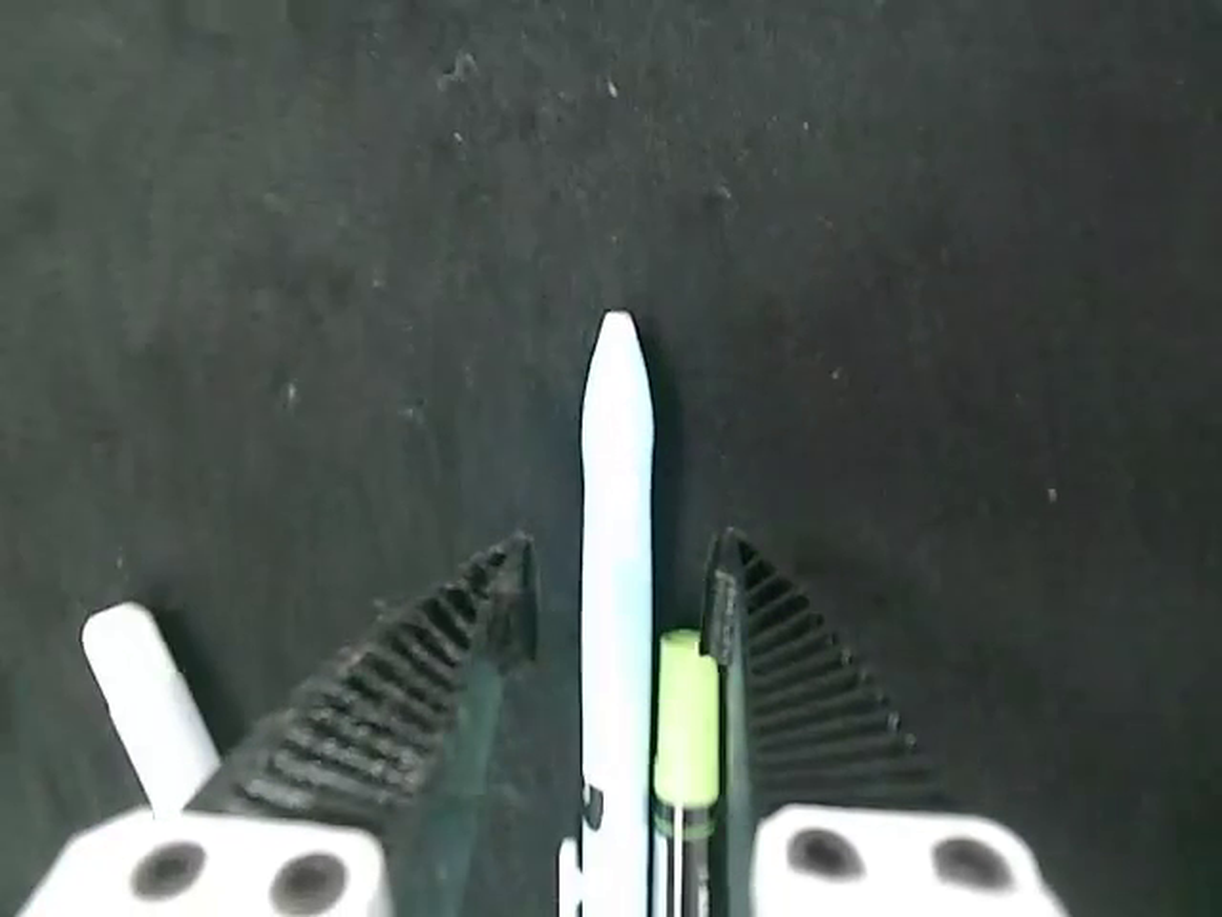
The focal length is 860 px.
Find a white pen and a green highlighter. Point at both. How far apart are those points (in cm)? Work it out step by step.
White pen: at (608, 883), depth ≈ 14.1 cm
Green highlighter: at (684, 774), depth ≈ 13.8 cm
Offset across the image ≈ 2.2 cm
Depth offset = 14.1 - 13.8 = 0.3 cm
Total distance = sqrt(offset across the image^2 + depth offset^2) = sqrt(2.2^2 + 0.3^2) = 2.2 cm
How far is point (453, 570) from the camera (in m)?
0.148
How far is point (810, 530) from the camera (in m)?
0.139
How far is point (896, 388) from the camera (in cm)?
13.5
